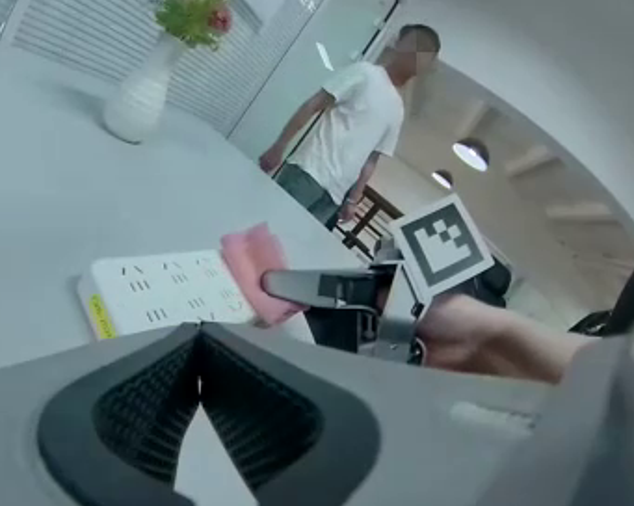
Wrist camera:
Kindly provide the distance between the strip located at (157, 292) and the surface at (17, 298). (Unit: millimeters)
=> 97 millimeters
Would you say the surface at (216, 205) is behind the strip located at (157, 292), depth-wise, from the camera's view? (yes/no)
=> yes
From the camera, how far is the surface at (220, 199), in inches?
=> 19.4 inches
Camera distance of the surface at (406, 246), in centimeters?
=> 23.7 centimeters
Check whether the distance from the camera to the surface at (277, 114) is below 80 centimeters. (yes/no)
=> no
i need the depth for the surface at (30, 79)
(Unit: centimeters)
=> 25.6 centimeters
